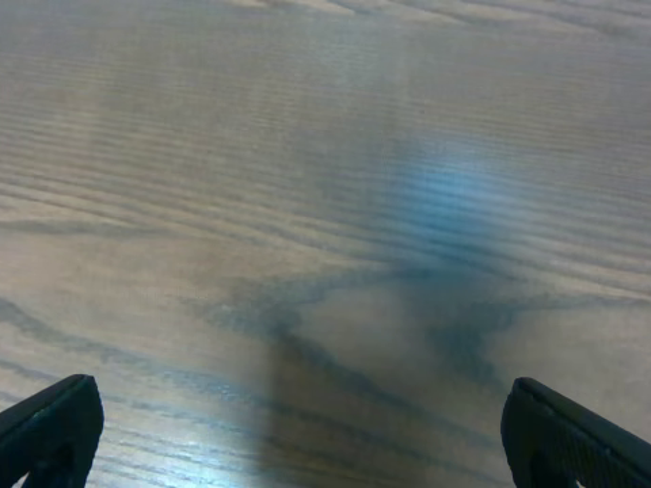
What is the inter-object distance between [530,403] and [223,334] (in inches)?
6.08

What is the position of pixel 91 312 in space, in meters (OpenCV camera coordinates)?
(-0.119, 0.035, 0.215)

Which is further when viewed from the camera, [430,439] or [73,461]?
[430,439]

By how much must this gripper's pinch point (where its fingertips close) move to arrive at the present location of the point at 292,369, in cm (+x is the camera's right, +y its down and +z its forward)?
(-0.9, 2.5, 11.0)

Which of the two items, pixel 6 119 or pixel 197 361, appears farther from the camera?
pixel 6 119

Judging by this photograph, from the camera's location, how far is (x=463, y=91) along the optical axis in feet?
0.90

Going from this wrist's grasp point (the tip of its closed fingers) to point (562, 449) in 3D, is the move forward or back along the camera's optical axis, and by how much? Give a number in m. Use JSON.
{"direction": "back", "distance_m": 0.018}

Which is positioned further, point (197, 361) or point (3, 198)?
point (3, 198)

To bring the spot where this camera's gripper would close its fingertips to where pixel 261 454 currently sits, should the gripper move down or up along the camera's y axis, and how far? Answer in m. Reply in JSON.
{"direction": "down", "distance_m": 0.058}

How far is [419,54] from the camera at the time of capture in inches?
11.28

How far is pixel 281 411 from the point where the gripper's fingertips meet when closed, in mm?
112

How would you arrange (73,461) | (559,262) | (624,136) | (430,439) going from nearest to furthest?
(73,461) → (430,439) → (559,262) → (624,136)

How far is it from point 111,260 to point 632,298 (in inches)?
10.32

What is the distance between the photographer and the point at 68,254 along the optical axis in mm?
228

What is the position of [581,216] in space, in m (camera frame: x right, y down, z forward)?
(0.134, -0.015, 0.239)

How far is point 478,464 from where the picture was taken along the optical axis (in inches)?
7.49

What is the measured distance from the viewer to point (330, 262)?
227mm

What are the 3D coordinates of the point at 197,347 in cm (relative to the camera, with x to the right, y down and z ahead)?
(-6.2, 5.0, 20.9)

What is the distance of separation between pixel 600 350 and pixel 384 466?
0.373ft

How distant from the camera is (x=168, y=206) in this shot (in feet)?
0.79

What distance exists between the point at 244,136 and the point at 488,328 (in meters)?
0.17

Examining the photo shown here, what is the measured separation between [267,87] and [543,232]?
7.09 inches

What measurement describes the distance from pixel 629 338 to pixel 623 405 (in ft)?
0.10

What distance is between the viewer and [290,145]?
0.843ft

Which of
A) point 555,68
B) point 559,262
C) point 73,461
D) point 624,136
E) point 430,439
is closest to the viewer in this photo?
point 73,461

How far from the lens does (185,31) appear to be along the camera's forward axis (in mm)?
297

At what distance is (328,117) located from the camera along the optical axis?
26.6 cm
